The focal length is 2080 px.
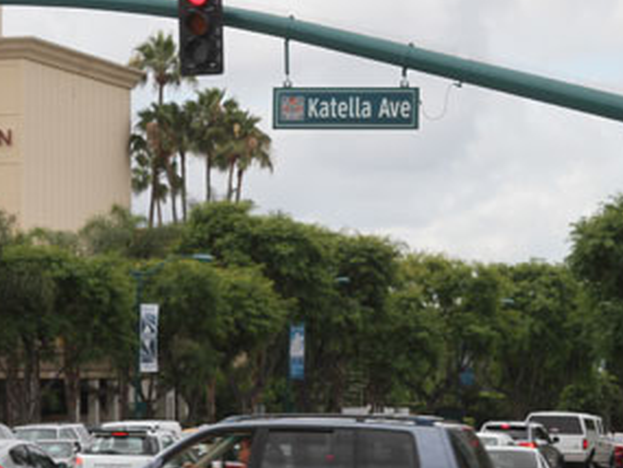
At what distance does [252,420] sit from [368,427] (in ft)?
3.68

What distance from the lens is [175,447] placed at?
19.8 m

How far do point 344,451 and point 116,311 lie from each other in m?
58.3

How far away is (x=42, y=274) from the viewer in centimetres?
7476

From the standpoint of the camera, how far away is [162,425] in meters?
42.9

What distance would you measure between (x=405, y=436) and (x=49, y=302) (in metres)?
56.0

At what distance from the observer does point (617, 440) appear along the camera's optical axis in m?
72.3

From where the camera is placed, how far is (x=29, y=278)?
245ft

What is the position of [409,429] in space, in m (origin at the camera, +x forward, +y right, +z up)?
(19.42, 0.92, -1.83)

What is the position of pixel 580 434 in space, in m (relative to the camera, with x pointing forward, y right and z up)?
(64.05, 8.32, -6.19)

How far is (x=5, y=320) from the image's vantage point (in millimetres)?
74394

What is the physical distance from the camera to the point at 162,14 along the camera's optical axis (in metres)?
24.1

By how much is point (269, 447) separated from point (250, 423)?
32 centimetres

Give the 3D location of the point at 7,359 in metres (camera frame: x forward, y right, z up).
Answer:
(76.69, -11.15, -4.62)

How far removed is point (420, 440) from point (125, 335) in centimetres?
5871

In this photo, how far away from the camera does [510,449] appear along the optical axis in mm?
33548

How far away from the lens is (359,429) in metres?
19.5
